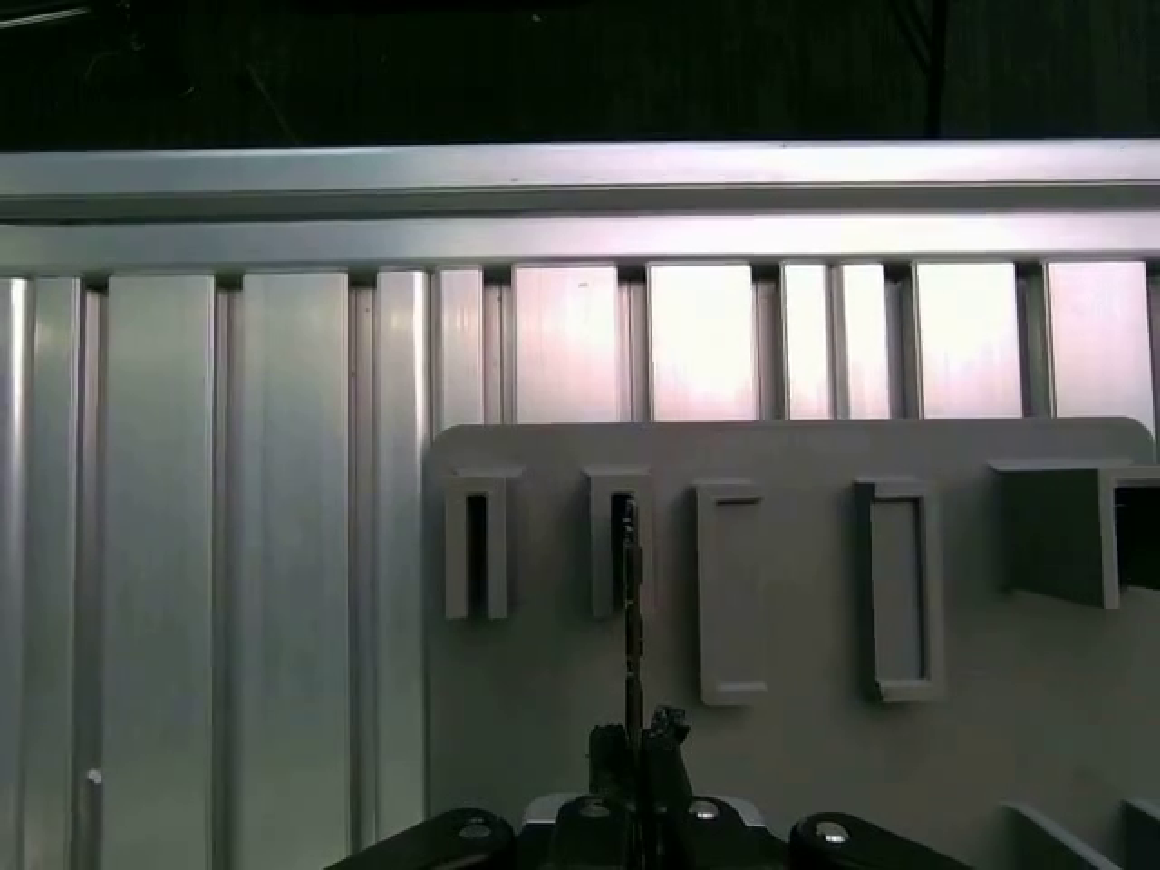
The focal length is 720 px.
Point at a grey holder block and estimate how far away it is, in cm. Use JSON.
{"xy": [899, 530], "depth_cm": 19.4}
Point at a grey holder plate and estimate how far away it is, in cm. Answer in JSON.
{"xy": [856, 653], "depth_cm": 20.0}
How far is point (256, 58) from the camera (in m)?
0.985
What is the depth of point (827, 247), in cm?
21.0
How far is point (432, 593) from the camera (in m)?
0.200
